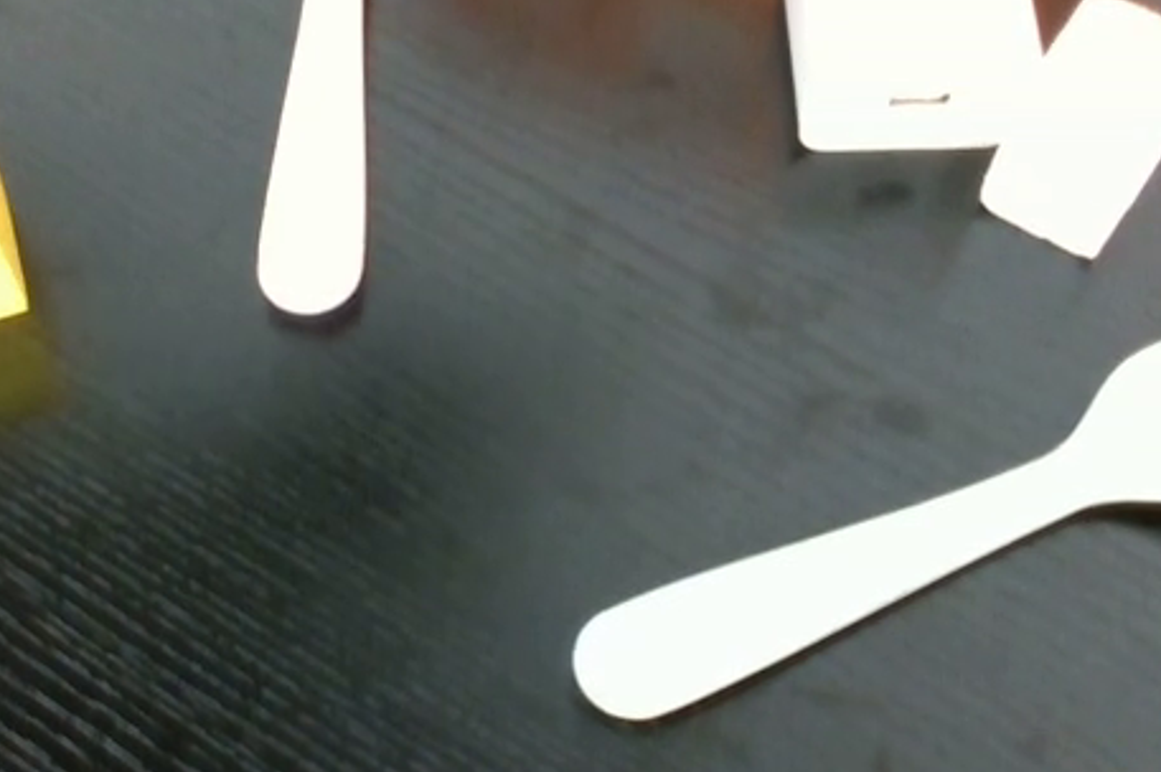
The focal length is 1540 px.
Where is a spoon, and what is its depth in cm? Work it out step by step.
Pixel: (674, 646)
Opposite edges: (593, 701), (1150, 430)
Span in pixels = √((1150 - 593)² + (701 - 430)²) = 619 px
True span ≈ 12.4 cm
Distance = focal length · true span / span in pixels = 1540 · 12.4 / 619 = 30.8 cm
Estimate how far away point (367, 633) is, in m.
0.30
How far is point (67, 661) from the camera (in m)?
0.30
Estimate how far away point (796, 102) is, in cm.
35.3
